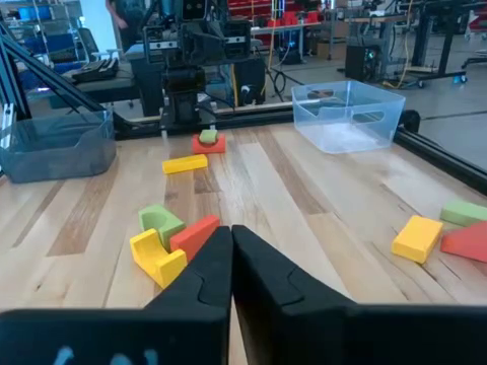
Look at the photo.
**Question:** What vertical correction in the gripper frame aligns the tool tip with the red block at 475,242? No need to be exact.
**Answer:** 10 centimetres down.

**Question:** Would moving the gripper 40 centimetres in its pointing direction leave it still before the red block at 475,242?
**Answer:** Nope.

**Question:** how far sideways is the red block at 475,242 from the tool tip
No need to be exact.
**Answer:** 25 centimetres right.

